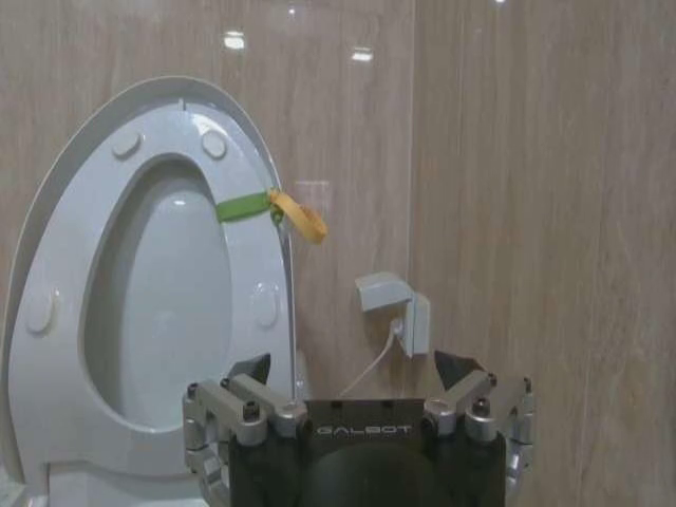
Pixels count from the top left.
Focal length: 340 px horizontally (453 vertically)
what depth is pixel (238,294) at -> Roughly 47.0 cm.
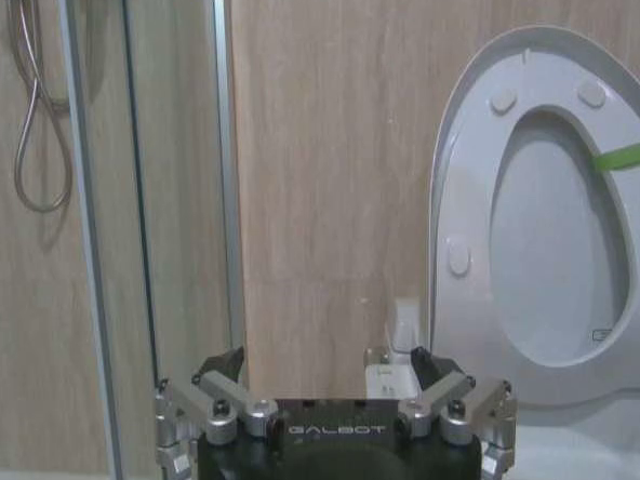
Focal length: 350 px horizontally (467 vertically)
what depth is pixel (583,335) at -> Roughly 57.5 cm.
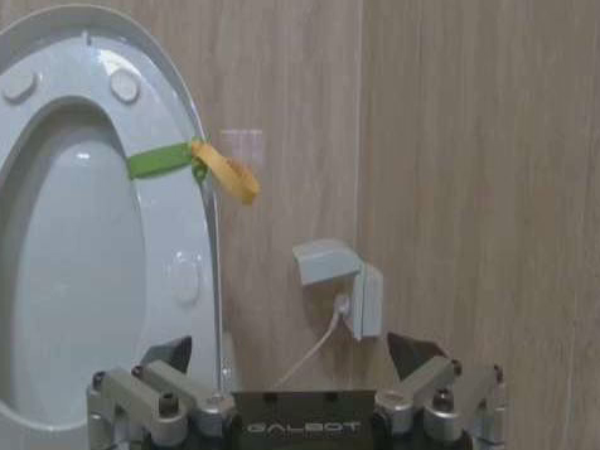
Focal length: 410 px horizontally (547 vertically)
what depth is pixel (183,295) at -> Roughly 44.3 cm.
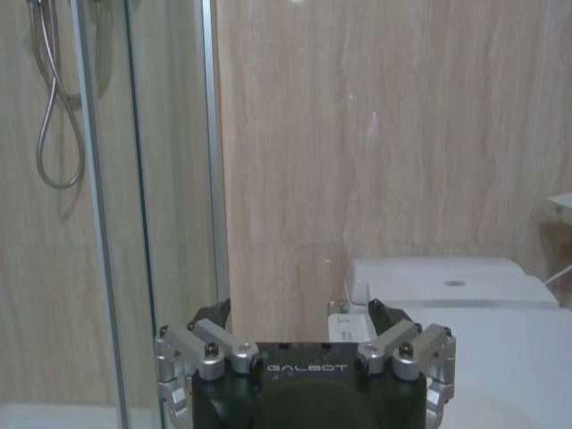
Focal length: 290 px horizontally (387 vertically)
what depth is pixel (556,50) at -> Roughly 77.2 cm.
